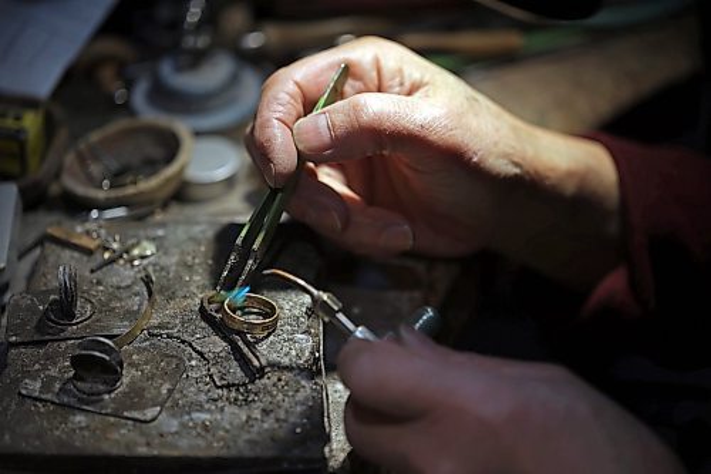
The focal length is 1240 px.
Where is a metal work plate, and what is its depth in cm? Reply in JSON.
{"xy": [124, 396], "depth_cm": 46.9}
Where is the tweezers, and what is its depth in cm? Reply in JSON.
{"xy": [270, 209], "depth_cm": 52.1}
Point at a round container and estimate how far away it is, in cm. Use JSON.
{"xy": [128, 162], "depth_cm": 64.9}
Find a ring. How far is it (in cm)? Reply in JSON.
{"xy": [250, 315], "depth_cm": 50.8}
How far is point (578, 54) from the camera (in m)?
0.77
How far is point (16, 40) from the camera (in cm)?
68.9
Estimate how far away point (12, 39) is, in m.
0.69
